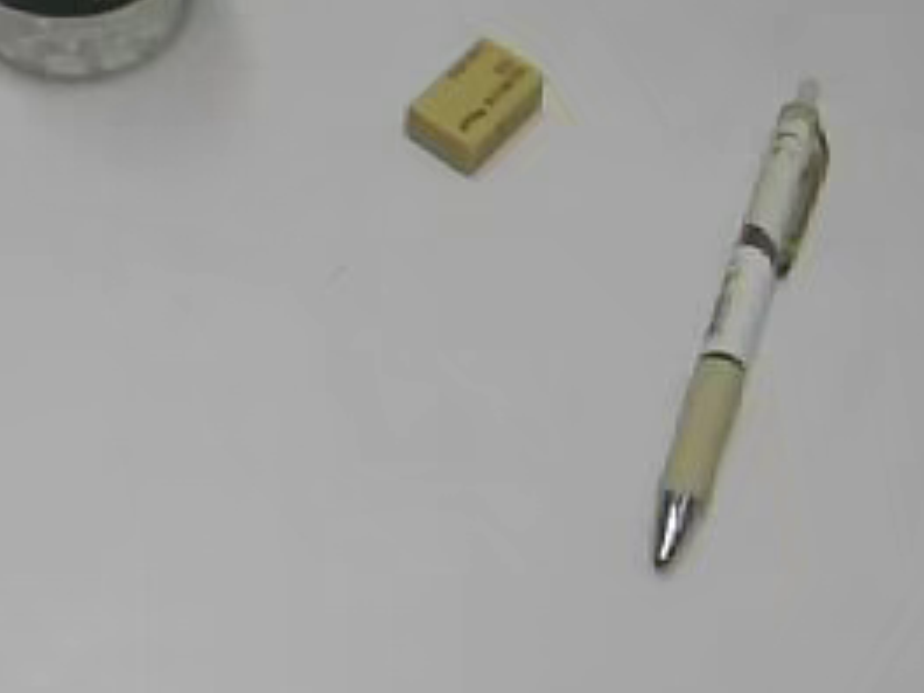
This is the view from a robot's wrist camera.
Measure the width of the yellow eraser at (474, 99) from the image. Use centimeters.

Around 2.3 centimeters across.

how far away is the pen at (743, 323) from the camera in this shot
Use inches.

I'd estimate 15.9 inches.

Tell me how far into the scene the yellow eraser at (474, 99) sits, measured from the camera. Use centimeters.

Around 43.2 centimeters.

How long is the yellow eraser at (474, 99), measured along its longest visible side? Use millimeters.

Maybe 35 millimeters.

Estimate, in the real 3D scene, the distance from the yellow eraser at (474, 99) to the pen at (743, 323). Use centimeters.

The distance is about 8.9 centimeters.

